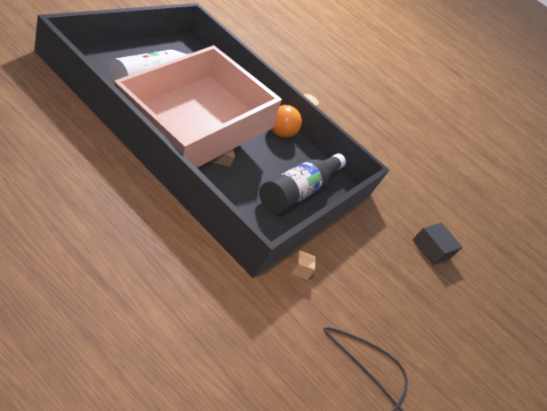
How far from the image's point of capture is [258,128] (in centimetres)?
93.5

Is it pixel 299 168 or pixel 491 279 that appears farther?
pixel 491 279

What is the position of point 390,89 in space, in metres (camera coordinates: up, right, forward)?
(0.342, 0.346, 1.480)

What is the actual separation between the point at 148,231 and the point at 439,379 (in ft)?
1.694

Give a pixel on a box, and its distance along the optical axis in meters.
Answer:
(436,243), 0.977 meters

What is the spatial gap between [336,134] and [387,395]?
53.9cm

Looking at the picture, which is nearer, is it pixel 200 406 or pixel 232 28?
pixel 200 406

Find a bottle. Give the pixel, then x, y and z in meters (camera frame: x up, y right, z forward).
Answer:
[298,183], at (0.040, 0.045, 0.891)

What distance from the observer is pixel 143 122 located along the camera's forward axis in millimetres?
811

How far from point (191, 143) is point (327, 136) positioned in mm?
368

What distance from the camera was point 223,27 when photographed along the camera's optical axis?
1.146 meters

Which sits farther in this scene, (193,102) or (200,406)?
(193,102)

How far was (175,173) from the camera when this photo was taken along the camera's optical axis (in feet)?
2.644

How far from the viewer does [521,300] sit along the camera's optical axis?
1035 mm

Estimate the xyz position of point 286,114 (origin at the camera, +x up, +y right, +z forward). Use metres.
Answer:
(0.186, 0.026, 1.023)

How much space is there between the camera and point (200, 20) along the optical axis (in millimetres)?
1175

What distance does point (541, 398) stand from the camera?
86.4 centimetres

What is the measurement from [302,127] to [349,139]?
119mm

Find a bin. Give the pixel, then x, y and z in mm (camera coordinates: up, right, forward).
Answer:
[202, 103], at (197, -138, 971)

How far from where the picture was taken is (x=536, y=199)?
138.4 centimetres
